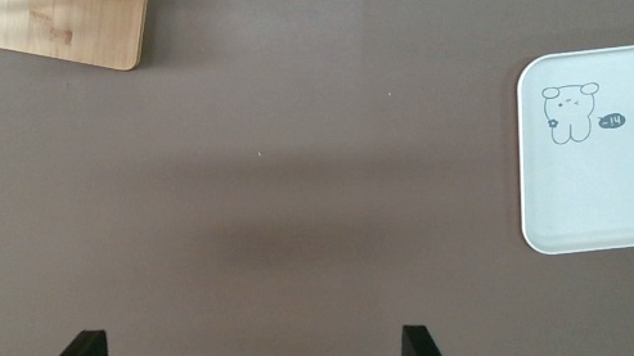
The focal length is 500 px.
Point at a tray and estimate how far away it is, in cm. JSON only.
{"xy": [607, 113], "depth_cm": 52.9}
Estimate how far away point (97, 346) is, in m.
0.142
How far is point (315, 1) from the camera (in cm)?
51.8
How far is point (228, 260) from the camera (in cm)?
57.0
